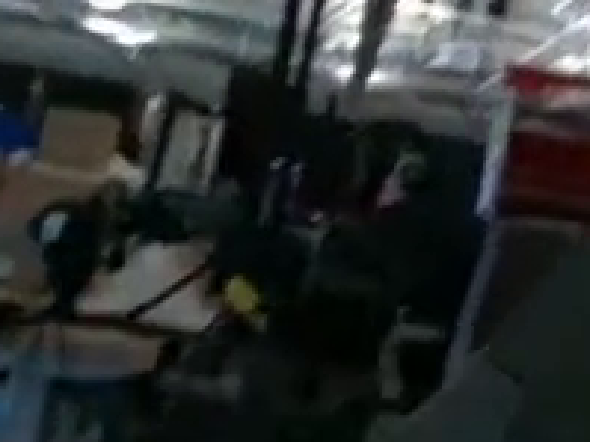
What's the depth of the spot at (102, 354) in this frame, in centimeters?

235.6 cm.

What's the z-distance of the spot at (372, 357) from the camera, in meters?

0.622 m.

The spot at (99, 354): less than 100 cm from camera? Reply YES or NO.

NO.

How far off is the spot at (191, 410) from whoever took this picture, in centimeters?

61.2 cm.

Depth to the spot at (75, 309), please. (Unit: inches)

96.8 in.

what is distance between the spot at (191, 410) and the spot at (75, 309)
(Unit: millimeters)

1898 mm.

